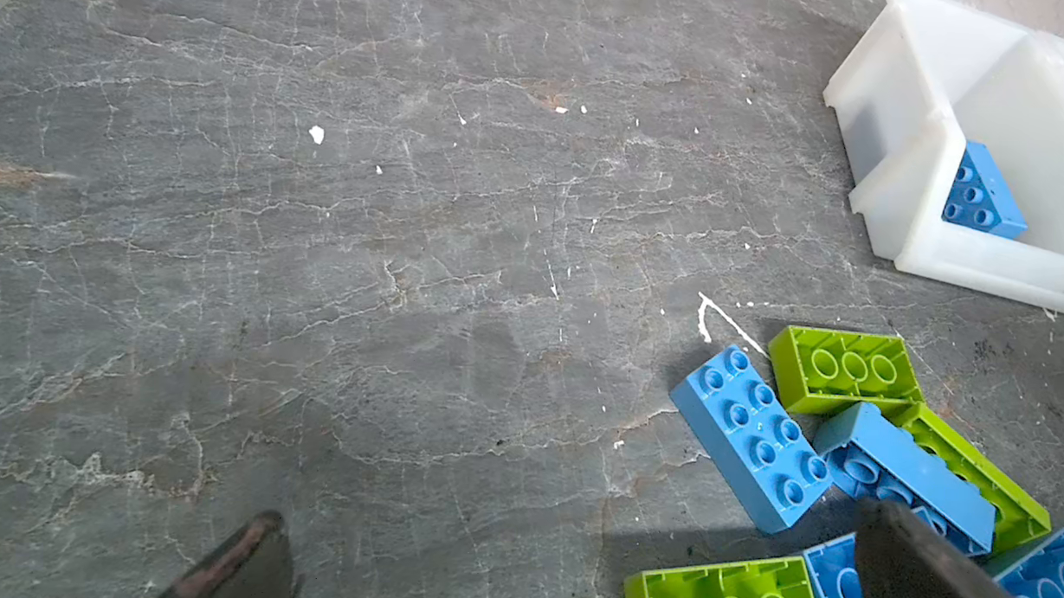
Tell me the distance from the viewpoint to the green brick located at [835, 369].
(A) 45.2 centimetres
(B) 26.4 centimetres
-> (B) 26.4 centimetres
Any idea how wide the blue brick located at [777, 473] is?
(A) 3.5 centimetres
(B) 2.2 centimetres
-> (A) 3.5 centimetres
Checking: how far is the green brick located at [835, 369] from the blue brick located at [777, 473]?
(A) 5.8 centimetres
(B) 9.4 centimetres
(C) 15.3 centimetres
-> (A) 5.8 centimetres
